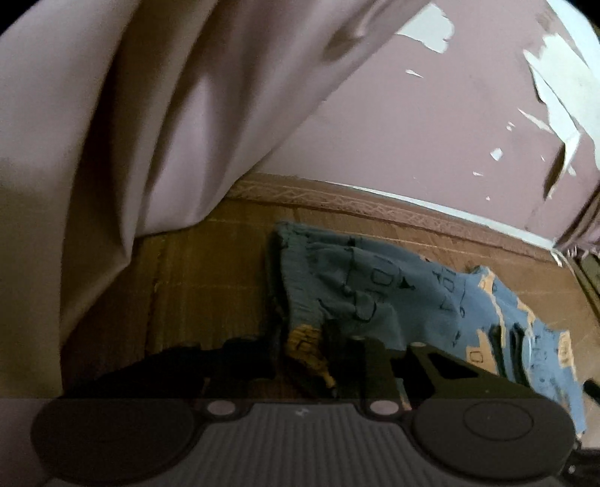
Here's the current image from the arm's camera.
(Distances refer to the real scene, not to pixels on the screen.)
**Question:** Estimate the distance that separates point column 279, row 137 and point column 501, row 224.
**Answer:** 51.0 cm.

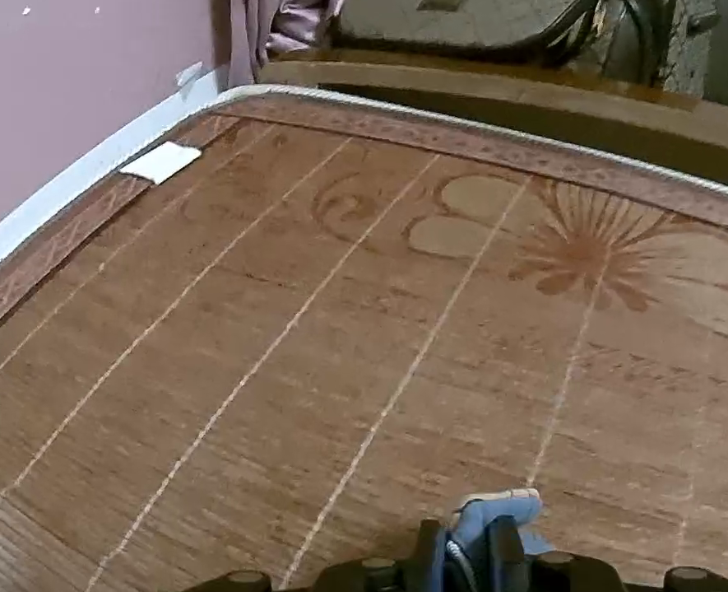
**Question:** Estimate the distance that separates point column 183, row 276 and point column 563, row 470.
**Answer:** 20.9 cm.

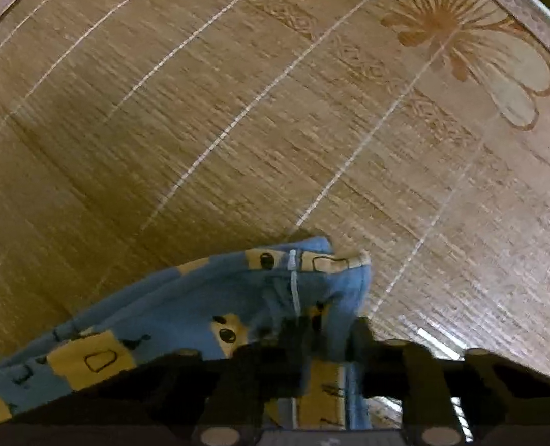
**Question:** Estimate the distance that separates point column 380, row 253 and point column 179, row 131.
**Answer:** 12.4 cm.

